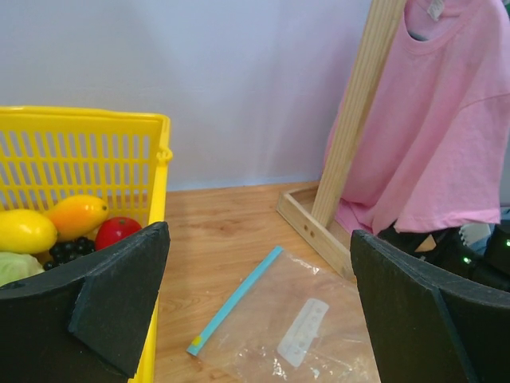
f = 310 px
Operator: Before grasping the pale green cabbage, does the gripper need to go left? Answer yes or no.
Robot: Yes.
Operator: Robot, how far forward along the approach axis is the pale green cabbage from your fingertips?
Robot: 0.103 m.
